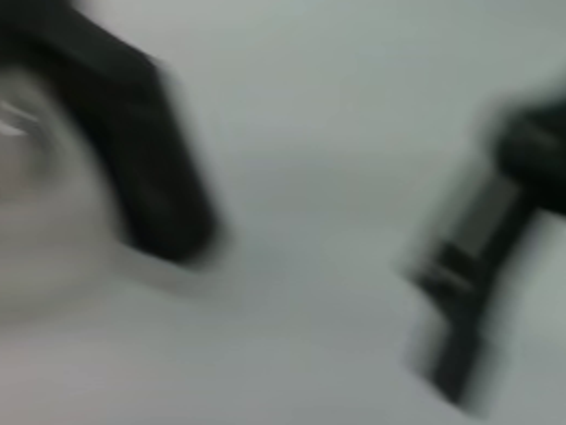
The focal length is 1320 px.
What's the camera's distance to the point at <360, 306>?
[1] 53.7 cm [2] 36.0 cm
1
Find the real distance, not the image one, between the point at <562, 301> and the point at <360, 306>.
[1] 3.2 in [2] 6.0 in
1
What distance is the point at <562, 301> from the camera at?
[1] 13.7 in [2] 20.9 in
2
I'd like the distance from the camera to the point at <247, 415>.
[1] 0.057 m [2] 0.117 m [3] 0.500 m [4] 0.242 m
3
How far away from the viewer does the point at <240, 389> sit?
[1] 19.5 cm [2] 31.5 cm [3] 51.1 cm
3
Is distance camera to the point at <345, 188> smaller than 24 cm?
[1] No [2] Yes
1
